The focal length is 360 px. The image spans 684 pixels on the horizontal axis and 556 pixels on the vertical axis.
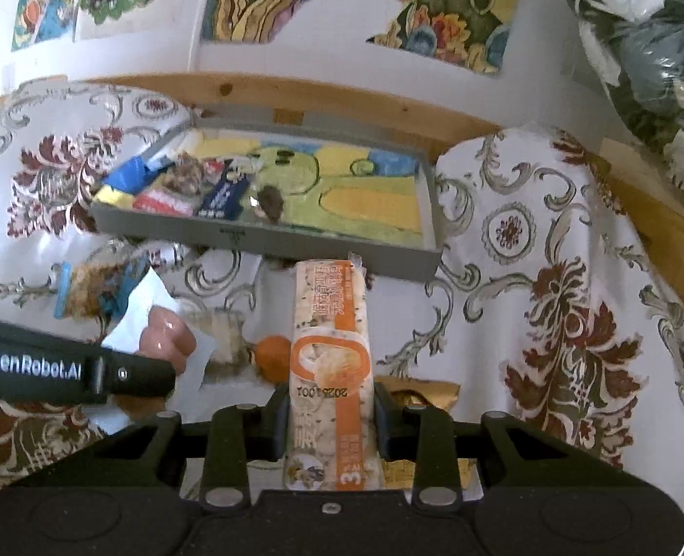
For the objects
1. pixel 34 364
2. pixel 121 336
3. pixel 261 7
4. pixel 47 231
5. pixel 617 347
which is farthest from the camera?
pixel 261 7

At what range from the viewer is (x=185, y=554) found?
37mm

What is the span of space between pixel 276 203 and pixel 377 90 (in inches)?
13.25

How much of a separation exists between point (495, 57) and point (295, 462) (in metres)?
0.679

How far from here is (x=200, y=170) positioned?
1.260 feet

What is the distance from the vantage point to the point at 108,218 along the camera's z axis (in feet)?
1.036

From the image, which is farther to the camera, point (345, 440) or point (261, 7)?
point (261, 7)

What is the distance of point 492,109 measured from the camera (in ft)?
1.865

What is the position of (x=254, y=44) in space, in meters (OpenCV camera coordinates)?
(-0.148, -0.411, 0.529)

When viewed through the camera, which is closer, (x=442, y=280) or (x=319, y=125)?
(x=442, y=280)

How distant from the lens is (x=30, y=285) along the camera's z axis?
0.256 m

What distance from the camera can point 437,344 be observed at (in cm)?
30.3

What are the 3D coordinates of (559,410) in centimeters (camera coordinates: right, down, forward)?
(13.8, 8.0, 18.8)

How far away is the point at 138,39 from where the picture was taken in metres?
0.505

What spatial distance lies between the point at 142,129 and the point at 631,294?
593mm

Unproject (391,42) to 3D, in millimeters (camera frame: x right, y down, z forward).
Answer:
(87, -404, 525)

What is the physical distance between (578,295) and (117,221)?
0.421m

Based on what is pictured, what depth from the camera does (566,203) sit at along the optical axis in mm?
310

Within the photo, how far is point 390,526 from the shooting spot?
1.85 inches

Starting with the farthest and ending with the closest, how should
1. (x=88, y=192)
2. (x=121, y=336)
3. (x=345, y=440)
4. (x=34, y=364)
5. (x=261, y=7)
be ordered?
(x=261, y=7)
(x=88, y=192)
(x=121, y=336)
(x=345, y=440)
(x=34, y=364)

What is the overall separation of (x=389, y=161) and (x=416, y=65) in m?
0.218

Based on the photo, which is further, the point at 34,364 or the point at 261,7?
the point at 261,7

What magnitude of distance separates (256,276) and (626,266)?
1.196 feet
